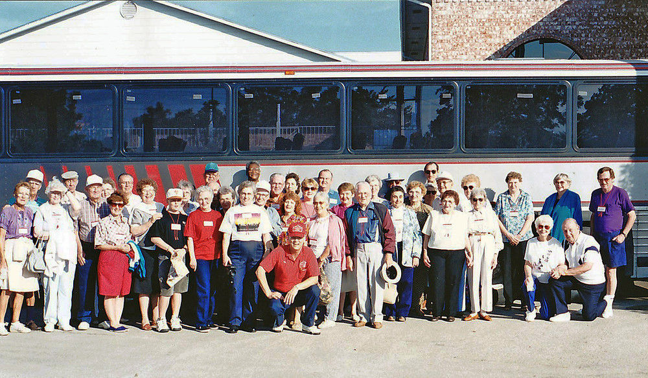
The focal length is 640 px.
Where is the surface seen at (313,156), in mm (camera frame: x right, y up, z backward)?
(-144, 464, -9117)

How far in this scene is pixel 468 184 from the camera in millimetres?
8297

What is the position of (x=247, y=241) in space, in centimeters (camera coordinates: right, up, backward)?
(-86, -59, -718)

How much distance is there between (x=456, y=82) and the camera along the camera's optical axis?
30.0 ft

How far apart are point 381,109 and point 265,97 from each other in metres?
1.70

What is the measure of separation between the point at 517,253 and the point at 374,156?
93.1 inches

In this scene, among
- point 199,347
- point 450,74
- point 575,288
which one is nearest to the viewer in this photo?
point 199,347

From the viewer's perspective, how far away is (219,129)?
9.18m

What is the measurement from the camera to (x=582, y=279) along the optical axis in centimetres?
768

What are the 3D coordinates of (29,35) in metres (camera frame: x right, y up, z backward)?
(-9.99, 5.21, -21.58)

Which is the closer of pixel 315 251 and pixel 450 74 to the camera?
pixel 315 251

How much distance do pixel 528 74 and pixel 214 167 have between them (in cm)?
464

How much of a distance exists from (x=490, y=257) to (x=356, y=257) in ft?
5.45

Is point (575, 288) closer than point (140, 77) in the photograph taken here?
Yes

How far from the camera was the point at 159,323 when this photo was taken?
7.15 meters

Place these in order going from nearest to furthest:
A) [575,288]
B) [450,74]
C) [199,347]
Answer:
[199,347]
[575,288]
[450,74]

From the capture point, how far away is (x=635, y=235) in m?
8.72

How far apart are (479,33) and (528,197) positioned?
28.5ft

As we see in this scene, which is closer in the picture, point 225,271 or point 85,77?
point 225,271

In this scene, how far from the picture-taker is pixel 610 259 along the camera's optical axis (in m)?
8.03

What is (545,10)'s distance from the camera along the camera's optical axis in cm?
1587

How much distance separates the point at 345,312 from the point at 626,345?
3.38 metres

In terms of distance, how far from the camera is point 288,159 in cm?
911
